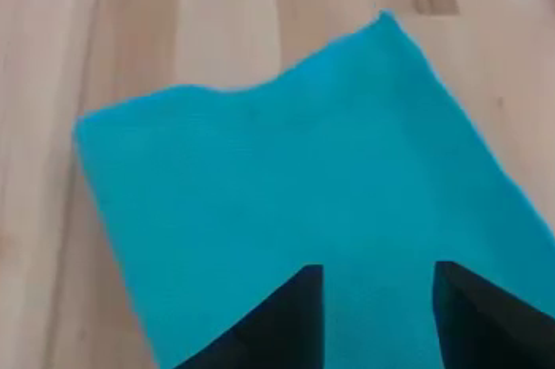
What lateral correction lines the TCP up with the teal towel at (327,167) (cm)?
About 1.1 cm to the left, I think.
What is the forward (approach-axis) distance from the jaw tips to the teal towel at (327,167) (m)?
0.090 m.
